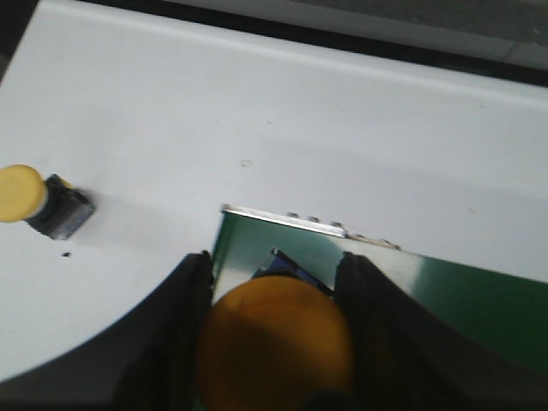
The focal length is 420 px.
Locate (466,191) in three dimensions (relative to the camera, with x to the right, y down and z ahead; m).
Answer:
(0.148, 0.004, 0.326)

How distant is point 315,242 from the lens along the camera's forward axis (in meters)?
0.254

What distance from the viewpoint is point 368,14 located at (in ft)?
1.014

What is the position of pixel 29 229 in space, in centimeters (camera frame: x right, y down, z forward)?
(-19.4, 3.4, 33.5)

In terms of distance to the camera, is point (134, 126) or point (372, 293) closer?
point (372, 293)

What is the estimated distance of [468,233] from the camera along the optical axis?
0.318 m

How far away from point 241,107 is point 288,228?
139 millimetres

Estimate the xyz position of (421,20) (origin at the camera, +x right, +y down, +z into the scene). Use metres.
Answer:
(0.105, -0.118, 0.301)

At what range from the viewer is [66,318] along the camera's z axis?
0.316m

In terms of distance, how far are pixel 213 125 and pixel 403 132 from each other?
6.14 inches

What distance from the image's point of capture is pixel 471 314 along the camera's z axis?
0.786 feet

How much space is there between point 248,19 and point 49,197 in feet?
0.715

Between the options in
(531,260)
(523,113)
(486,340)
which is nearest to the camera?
(486,340)

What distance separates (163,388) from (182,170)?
0.274 metres

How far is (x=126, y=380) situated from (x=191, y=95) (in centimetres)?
32.1

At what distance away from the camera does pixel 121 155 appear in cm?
34.8

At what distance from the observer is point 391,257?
25.0 centimetres

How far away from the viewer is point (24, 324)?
1.038 ft

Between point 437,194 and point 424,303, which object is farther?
point 437,194

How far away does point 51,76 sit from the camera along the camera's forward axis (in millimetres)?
371

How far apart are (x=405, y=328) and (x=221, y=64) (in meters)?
0.322

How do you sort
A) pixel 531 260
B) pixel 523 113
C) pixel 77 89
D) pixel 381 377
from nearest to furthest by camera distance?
pixel 381 377, pixel 531 260, pixel 523 113, pixel 77 89

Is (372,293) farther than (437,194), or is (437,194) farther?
(437,194)
